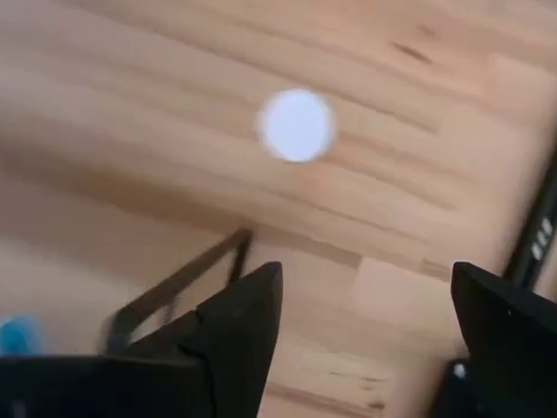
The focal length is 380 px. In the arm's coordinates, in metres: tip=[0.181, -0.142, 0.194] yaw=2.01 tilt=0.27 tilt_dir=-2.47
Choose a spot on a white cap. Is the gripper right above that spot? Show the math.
White cap: pixel (296, 117)
Where the gripper would land: (363, 211)
Gap right in the image ≈ -0.044 m
Gap up in the image ≈ 0.066 m
Image right, in the arm's axes = (cos(yaw), sin(yaw)) = (cos(2.01), sin(2.01)) = (-0.425, 0.905)
Image up, in the arm's axes = (-sin(yaw), cos(yaw)) = (-0.905, -0.425)
Move = gap right × image right + gap up × image up = -0.044 × (-0.425, 0.905) + 0.066 × (-0.905, -0.425) = (-0.041, -0.068) m
New position = tip + move = (0.181, -0.142) + (-0.041, -0.068) = (0.140, -0.210) m
Length of the move = √((-0.041)² + (-0.068)²) = 0.079 m
Lined up (within 0.02 m)? 0.079 ≥ 0.02, so no
